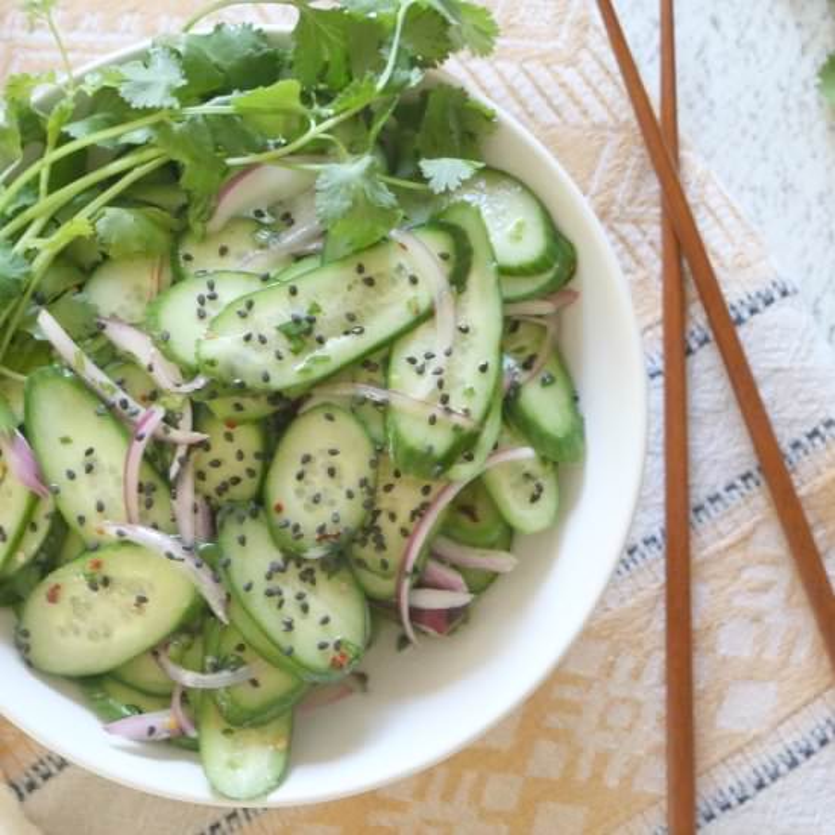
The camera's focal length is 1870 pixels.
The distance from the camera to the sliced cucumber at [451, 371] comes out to 46 cm.
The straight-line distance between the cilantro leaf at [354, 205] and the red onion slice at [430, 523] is 8 cm.
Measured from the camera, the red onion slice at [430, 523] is 47 cm away.
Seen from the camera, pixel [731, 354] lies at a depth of 52 cm.
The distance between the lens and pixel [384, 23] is 47 cm.
